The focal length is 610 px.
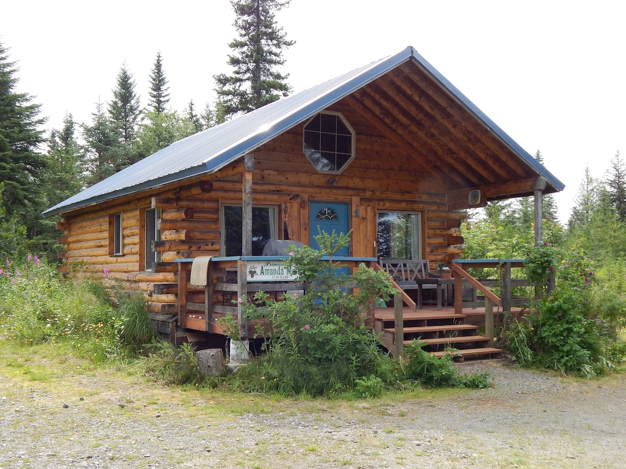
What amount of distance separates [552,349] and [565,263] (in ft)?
6.03

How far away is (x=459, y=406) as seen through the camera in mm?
7005

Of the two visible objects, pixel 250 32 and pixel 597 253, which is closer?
pixel 597 253

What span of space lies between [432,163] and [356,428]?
799 centimetres

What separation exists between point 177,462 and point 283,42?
32.1 meters

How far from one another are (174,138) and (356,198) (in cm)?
2950

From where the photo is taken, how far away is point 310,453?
524 centimetres

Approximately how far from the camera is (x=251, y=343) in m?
10.2

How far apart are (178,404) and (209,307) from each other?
2.25m

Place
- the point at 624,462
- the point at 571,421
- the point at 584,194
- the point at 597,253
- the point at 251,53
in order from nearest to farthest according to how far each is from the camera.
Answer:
the point at 624,462
the point at 571,421
the point at 597,253
the point at 251,53
the point at 584,194

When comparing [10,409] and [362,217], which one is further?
[362,217]

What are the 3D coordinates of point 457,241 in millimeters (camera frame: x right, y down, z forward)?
(3174, 157, 13434)

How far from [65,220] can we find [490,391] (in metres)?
14.0

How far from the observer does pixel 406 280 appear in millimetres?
11934

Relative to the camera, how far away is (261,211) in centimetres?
1163

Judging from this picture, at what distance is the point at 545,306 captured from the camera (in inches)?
374

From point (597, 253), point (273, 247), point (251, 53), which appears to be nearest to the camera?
point (273, 247)

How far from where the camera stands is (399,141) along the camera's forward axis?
41.4 ft

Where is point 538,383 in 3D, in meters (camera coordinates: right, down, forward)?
(3.07, 2.02, 8.31)

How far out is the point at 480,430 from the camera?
6.00 metres

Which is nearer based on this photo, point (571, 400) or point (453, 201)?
point (571, 400)

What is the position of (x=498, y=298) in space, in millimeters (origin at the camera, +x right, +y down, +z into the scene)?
(3035, 1053, 9986)

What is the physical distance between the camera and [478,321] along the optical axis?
34.1ft
